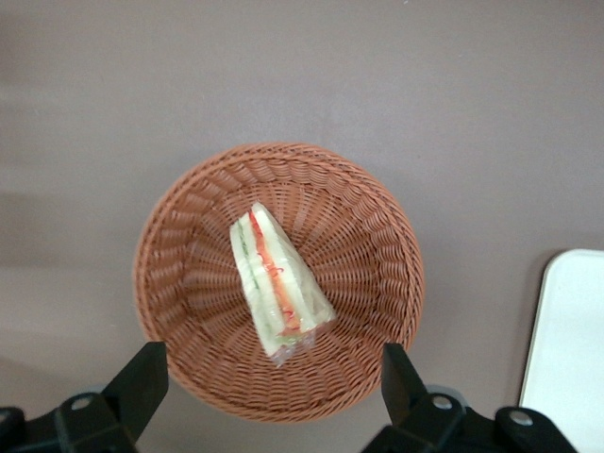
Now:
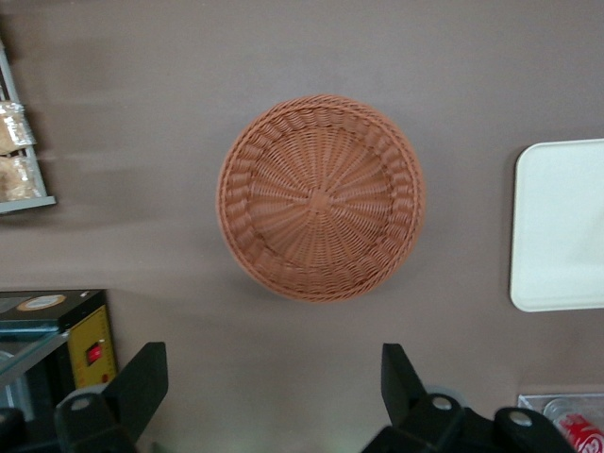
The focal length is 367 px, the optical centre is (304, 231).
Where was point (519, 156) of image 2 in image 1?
[551, 260]
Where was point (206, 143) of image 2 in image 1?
[140, 179]
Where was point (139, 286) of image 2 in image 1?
[20, 353]
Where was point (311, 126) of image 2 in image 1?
[284, 181]
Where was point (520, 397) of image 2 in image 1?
out of view
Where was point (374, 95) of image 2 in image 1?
[373, 153]
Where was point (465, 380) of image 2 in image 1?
out of view
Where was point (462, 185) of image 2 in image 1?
[472, 286]
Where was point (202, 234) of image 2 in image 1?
[118, 297]
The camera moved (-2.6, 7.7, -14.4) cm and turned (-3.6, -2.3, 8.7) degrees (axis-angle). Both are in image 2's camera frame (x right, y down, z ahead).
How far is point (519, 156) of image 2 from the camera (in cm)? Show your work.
In image 1: (551, 260)
Lens distortion: small
Without the rotation = (551, 260) rotated by (3.6, 2.3, -8.7) degrees = (573, 198)
Shift in x = 573 - 519 = 54 px
Pixels from centre = 573 - 304 = 269 px
Depth = (focal length * move right - pixels from centre * move ahead) / shift = (367 * (-2.6) - 269 * (-14.4)) / 54 = (-954.2 - (-3873.6)) / 54 = 2919.4 / 54 = 54.1 cm
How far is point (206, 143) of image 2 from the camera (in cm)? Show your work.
In image 1: (140, 179)
Lens distortion: small
Without the rotation = (140, 179) rotated by (3.6, 2.3, -8.7) degrees = (148, 181)
Shift in x = 148 - 206 = -58 px
Pixels from centre = 148 - 304 = -156 px
Depth = (focal length * move right - pixels from centre * move ahead) / shift = (367 * (-2.6) - (-156) * (-14.4)) / (-58) = (-954.2 - 2246.4) / (-58) = -3200.6 / (-58) = 55.2 cm
